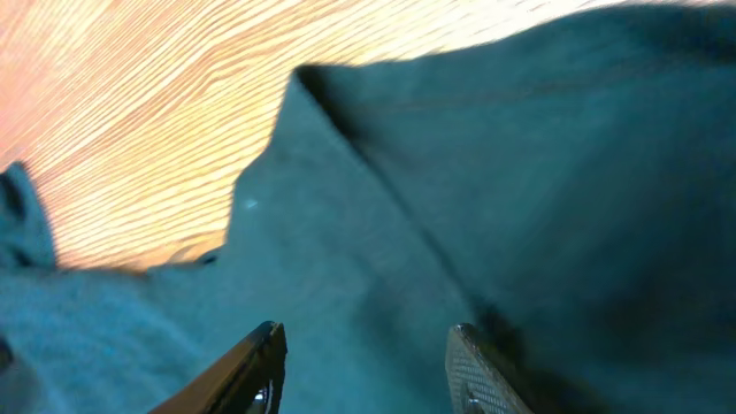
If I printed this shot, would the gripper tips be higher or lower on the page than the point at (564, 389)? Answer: higher
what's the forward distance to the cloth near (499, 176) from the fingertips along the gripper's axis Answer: roughly 0.048 m
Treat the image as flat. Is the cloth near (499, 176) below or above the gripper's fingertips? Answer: above
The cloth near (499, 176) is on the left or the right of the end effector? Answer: right
